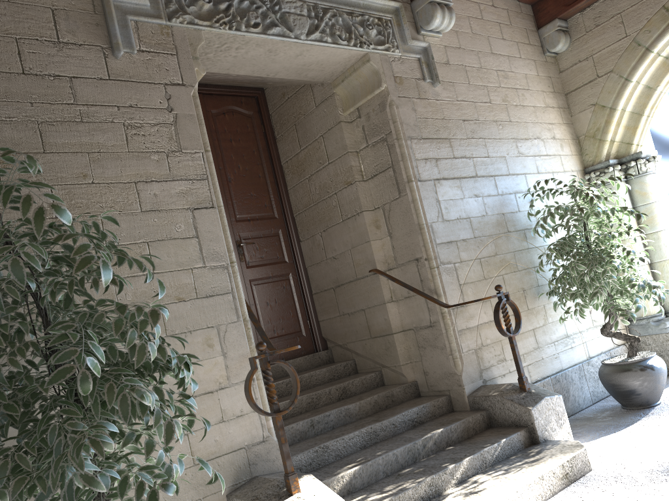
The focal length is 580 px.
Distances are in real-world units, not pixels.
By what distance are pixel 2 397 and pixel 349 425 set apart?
2081 millimetres

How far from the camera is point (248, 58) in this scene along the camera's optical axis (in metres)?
3.24

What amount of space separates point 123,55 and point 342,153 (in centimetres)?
161

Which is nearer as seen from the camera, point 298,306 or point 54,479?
point 54,479

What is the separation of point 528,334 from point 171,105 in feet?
8.66

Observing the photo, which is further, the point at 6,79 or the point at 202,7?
the point at 202,7

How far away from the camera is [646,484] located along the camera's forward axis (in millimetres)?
2488

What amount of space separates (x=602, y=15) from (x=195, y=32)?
3310 millimetres

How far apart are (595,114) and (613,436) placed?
264cm

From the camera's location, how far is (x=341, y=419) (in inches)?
130

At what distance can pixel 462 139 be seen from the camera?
3878 mm

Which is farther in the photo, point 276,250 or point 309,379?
point 276,250

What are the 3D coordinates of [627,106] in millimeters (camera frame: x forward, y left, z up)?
(4487, -2272, 1331)

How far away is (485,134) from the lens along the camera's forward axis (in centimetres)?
404

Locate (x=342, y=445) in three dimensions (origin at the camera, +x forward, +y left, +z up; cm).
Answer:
(298, -4, -87)

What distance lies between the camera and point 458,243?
11.9 feet

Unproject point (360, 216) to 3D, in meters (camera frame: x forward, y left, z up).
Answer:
(3.78, -0.17, 0.40)

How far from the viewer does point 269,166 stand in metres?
4.37

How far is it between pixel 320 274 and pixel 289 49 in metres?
1.59

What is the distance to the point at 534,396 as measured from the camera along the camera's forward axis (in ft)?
10.4

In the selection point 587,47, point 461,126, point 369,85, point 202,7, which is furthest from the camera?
point 587,47

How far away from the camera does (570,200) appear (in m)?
4.51

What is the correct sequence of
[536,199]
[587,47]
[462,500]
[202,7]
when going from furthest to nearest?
[587,47] > [536,199] > [202,7] > [462,500]
